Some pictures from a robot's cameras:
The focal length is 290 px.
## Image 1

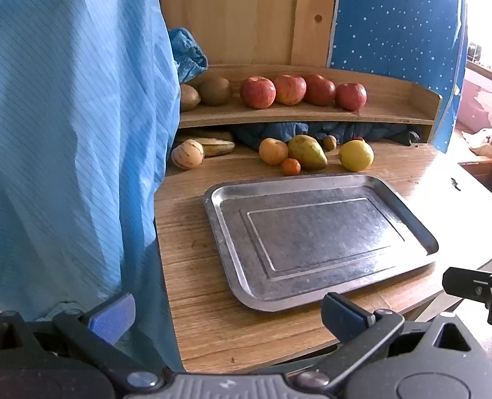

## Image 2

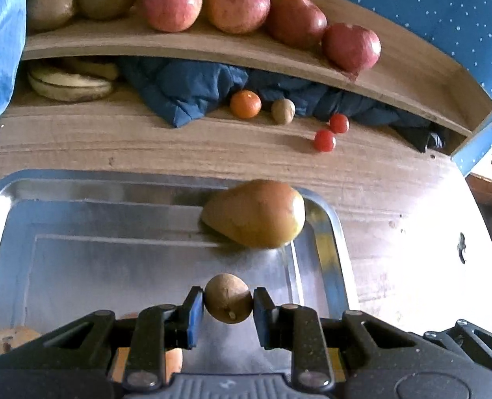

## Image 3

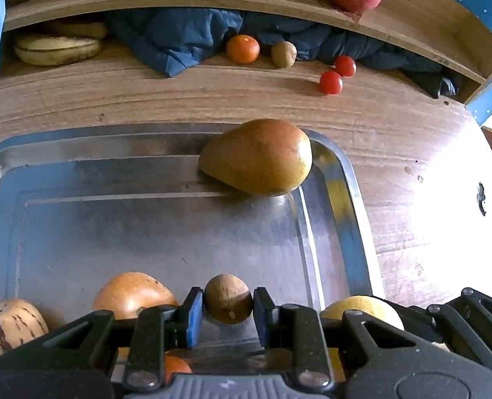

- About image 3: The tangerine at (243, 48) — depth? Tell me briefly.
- About 10.3 inches.
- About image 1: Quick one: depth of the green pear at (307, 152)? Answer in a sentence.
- The green pear at (307, 152) sits about 19.7 inches away.
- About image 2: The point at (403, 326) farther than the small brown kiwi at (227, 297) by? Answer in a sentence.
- The gap is 3.6 inches.
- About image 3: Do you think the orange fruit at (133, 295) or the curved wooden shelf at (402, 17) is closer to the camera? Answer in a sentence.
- Pretty sure it's the orange fruit.
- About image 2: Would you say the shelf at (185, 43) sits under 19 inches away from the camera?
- yes
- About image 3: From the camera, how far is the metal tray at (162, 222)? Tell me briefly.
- 7.4 inches, roughly.
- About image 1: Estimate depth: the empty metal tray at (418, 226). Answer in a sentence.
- It's 17.2 inches away.
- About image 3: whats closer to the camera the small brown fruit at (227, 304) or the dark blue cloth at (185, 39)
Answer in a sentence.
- The small brown fruit is the nearer one.
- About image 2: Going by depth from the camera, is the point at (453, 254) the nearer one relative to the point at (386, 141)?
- yes
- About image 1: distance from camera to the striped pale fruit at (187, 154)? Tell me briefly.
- Close to 18.2 inches.
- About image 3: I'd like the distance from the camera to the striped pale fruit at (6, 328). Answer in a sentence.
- The camera is 3.8 inches from the striped pale fruit at (6, 328).
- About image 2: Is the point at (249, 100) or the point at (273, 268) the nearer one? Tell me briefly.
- Looks like the point at (273, 268).
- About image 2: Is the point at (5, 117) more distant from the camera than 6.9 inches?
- yes
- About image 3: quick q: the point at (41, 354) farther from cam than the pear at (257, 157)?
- no
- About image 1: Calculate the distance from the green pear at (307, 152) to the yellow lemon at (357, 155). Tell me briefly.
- About 4.1 inches.
